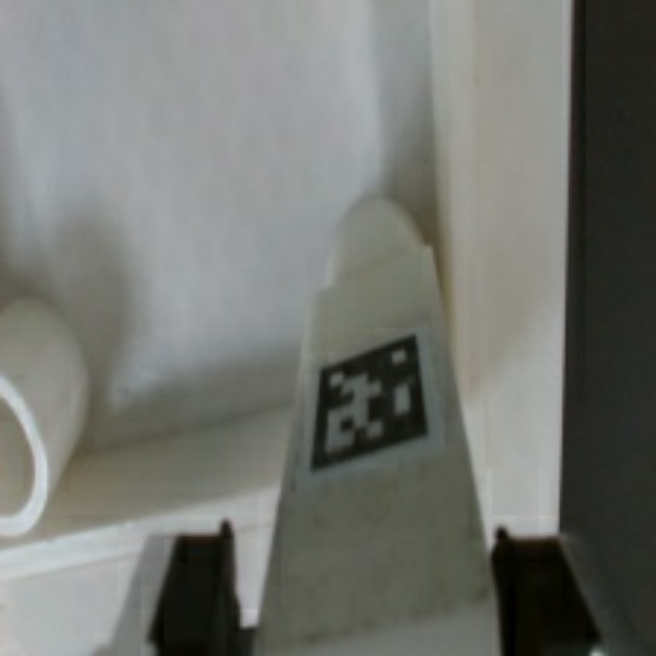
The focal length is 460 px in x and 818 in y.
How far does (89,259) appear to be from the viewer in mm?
150

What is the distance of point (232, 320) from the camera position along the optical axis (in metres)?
0.153

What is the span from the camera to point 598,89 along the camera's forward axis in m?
0.132

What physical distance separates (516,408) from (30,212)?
0.496ft

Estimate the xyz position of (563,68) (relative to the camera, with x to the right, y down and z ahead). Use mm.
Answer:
(52, -32, 106)

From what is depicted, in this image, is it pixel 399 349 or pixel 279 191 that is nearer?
pixel 399 349

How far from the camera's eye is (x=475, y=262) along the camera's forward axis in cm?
11.8

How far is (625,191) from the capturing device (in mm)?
138

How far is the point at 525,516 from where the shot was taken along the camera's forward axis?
13.6 cm

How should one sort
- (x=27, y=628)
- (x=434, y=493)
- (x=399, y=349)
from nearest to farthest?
(x=434, y=493) → (x=399, y=349) → (x=27, y=628)

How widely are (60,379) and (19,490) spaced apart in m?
0.023

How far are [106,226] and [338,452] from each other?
10.2 cm

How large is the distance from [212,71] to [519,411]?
10.2 centimetres

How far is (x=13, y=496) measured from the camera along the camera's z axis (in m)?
0.145

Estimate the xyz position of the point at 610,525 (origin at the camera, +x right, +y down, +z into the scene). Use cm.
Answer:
(10.0, 4.1, 16.6)

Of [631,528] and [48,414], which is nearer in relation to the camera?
[48,414]

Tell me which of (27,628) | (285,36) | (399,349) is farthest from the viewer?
(27,628)

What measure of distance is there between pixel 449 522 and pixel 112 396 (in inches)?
5.20

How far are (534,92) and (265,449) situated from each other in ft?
0.311

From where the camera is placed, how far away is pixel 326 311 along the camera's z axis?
110 millimetres

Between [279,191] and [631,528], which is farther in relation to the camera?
[631,528]

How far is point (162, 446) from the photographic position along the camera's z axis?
160 millimetres

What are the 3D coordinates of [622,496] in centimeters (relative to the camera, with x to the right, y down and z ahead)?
(10.2, 3.4, 16.3)
